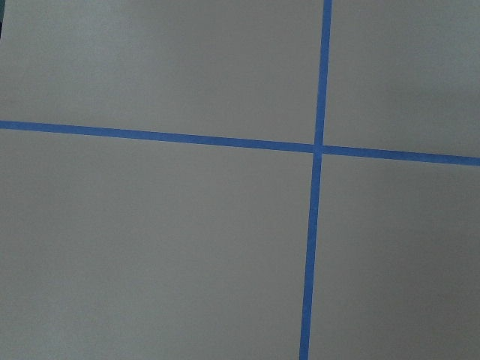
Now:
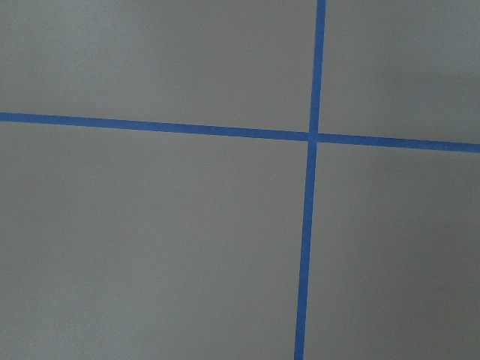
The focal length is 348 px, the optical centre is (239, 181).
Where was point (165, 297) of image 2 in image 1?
[174, 301]
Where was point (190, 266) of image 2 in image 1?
[199, 272]
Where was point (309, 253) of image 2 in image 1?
[313, 261]
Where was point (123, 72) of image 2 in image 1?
[137, 85]
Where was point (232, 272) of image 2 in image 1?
[239, 278]
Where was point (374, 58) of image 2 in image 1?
[377, 74]
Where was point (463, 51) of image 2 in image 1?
[461, 69]
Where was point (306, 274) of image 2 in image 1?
[310, 281]
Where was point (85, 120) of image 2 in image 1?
[100, 130]
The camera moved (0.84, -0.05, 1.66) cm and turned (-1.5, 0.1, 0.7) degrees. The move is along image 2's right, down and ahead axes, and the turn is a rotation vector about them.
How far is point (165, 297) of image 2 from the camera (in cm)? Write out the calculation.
In image 1: (174, 301)
Lens distortion: small
Corrected for the turn = (174, 301) rotated by (1.5, -0.1, -0.7) degrees = (175, 292)
Shift in x = 175 - 165 = 10 px
Pixels from centre = 175 - 239 = -64 px
Depth = (focal length * move right - pixels from centre * move ahead) / shift = (348 * 0.84 - (-64) * 1.66) / 10 = (292.32 - (-106.24)) / 10 = 398.56 / 10 = 39.9 cm
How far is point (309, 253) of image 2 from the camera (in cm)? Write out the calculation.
In image 1: (313, 261)
Lens distortion: small
Corrected for the turn = (313, 261) rotated by (1.5, -0.1, -0.7) degrees = (313, 251)
Shift in x = 313 - 309 = 4 px, too small to triangulate
Depth by eye ~ 38.4 cm
